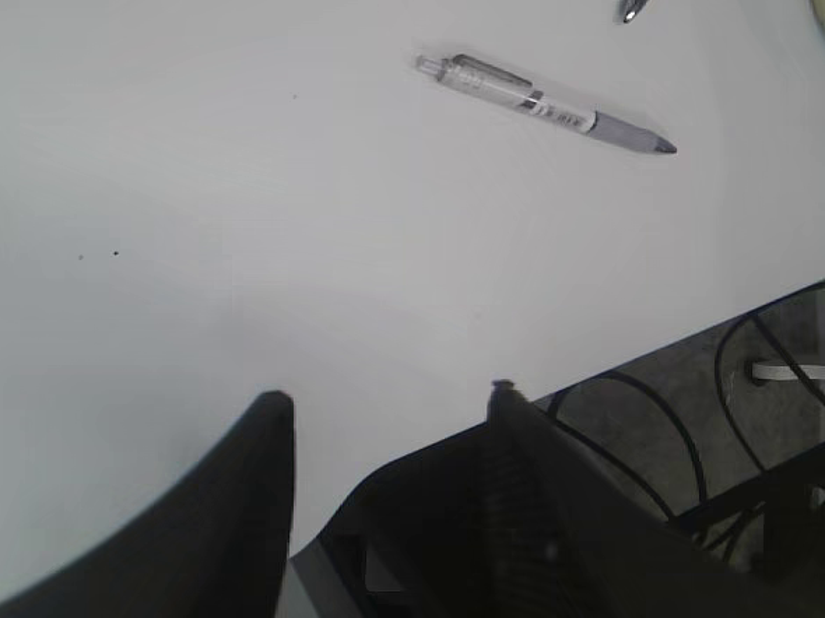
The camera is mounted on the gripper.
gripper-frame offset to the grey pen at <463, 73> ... Right 3.5 cm, up 3.9 cm, forward 22.1 cm.
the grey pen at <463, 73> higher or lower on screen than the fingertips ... Higher.
